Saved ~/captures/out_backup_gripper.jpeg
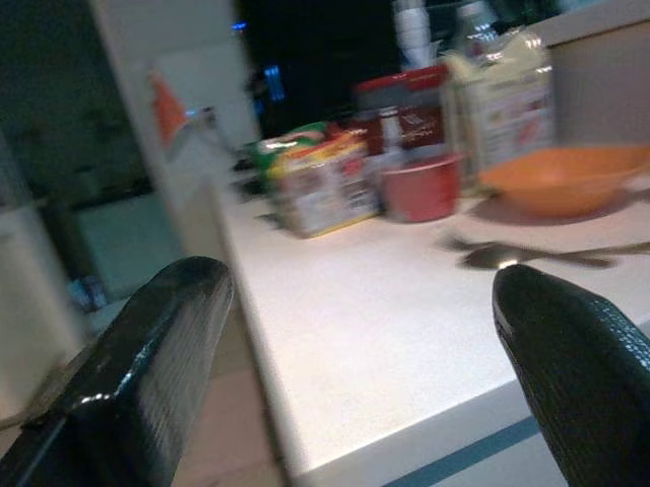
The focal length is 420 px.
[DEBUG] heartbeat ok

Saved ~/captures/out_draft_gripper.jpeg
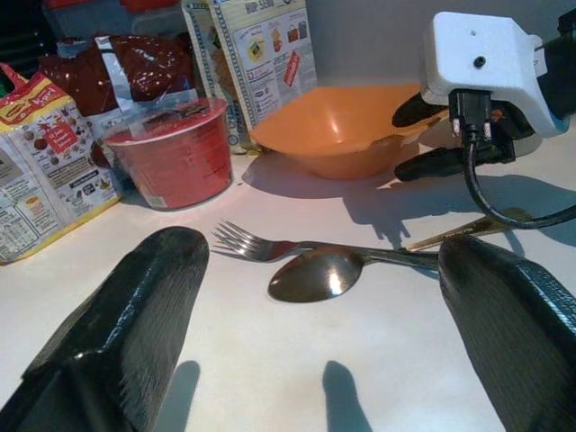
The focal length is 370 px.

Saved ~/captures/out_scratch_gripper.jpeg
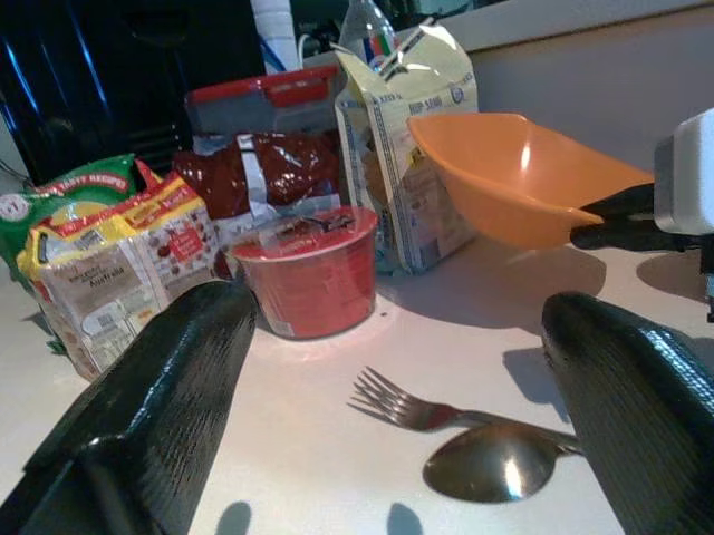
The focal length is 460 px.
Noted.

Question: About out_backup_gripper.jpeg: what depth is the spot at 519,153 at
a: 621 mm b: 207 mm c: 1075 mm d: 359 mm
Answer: a

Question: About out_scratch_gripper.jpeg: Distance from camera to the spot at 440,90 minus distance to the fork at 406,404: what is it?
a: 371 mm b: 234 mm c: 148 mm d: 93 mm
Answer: c

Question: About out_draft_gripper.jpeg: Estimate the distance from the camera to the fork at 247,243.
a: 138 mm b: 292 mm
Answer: b

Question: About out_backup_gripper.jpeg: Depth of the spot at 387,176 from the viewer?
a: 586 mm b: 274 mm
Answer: a

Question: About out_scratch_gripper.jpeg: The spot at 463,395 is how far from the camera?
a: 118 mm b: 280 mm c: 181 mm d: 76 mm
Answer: b

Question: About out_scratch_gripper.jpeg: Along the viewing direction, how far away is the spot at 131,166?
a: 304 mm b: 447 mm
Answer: b

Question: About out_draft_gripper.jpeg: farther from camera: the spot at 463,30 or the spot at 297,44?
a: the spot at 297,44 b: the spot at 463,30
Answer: a

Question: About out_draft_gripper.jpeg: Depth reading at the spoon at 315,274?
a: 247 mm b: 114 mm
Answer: a

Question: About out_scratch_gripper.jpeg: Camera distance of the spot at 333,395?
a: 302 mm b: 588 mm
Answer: a

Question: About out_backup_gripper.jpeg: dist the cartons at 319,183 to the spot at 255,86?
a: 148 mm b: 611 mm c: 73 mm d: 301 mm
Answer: d

